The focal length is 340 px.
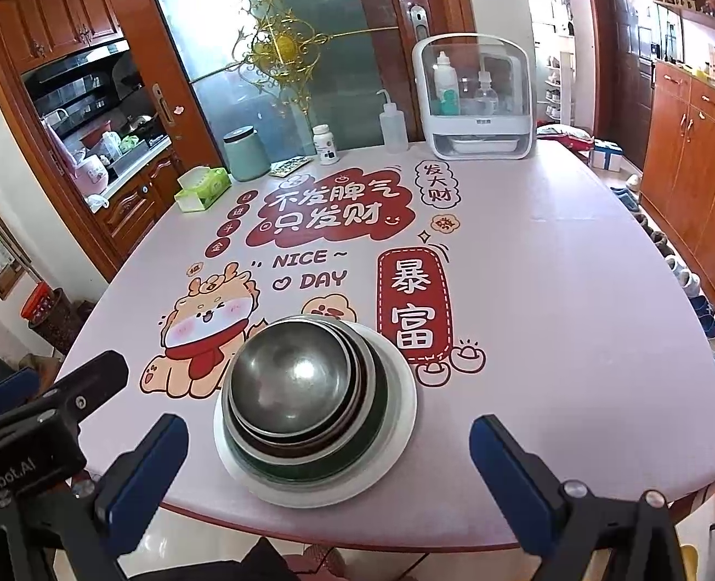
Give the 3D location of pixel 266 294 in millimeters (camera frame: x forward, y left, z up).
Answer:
(502, 139, -5)

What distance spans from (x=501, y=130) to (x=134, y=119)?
2292mm

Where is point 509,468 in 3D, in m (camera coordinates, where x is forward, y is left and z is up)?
(0.082, -0.047, -0.051)

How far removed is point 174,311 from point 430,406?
0.443 m

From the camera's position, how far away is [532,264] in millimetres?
449

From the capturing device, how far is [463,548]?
224 mm

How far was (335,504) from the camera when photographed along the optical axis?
269mm

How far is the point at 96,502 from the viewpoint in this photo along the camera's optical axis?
2.06 inches

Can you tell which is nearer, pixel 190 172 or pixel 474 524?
pixel 474 524

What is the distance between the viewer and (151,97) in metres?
0.765

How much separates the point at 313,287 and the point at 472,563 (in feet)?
2.992

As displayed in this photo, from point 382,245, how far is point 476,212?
0.609ft

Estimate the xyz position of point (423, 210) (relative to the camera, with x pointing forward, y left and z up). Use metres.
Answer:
(0.591, -0.120, 0.146)

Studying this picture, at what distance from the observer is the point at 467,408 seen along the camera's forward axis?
31.9 cm

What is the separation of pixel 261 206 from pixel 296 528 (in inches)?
25.33

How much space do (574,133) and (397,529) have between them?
107.22 inches

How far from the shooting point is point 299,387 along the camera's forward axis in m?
0.272

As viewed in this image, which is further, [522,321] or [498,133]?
[498,133]

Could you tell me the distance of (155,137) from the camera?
6.018 feet

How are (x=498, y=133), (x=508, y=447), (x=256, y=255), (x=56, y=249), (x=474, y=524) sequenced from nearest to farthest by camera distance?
1. (x=508, y=447)
2. (x=474, y=524)
3. (x=256, y=255)
4. (x=498, y=133)
5. (x=56, y=249)

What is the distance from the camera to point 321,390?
266mm

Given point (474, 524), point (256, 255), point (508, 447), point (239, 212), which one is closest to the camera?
point (508, 447)

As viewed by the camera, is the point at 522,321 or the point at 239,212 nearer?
the point at 522,321
